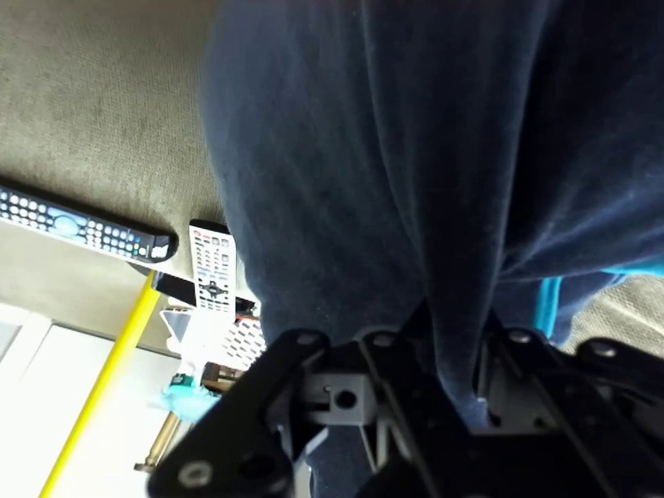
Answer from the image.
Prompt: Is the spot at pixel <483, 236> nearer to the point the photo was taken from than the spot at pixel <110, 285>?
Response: Yes

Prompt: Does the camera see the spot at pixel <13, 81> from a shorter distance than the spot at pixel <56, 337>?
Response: Yes

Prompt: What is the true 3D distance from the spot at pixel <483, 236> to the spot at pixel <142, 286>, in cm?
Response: 207.4 cm

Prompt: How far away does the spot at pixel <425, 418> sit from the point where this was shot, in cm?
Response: 9.1 cm

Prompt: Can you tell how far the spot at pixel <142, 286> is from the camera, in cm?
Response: 204.4 cm

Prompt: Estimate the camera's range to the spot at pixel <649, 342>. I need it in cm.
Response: 40.9 cm

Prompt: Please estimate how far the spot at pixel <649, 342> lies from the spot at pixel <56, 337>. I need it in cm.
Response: 265.6 cm

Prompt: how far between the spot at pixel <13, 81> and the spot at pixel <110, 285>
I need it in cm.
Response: 168.6 cm

